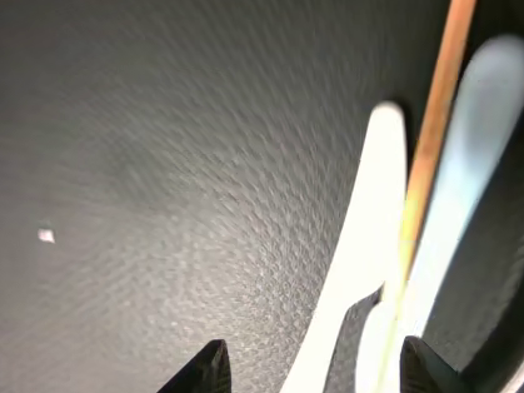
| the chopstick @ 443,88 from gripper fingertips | 11.2 centimeters |
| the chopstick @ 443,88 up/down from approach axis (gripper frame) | up by 5.4 centimeters |
